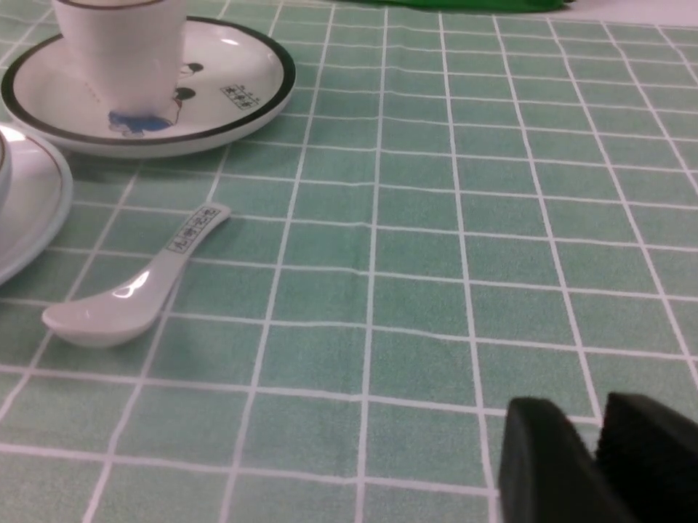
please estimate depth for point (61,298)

Approx. 31.2cm

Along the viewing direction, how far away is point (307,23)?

Approx. 57.1cm

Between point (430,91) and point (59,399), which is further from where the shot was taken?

Point (430,91)

